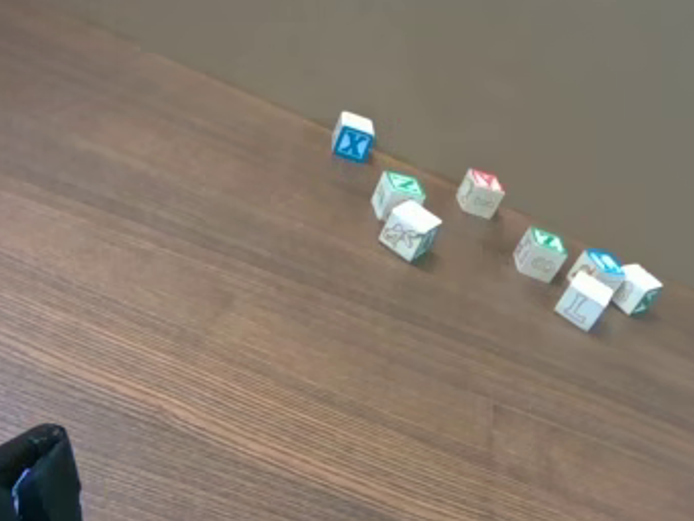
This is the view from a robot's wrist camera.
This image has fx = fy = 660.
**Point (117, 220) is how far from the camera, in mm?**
397 mm

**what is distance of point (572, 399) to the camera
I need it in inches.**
16.3 in

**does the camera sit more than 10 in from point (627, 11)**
yes

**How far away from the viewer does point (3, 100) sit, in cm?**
45.5 cm

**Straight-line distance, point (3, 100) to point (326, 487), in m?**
0.341 m

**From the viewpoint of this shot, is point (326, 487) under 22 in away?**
yes

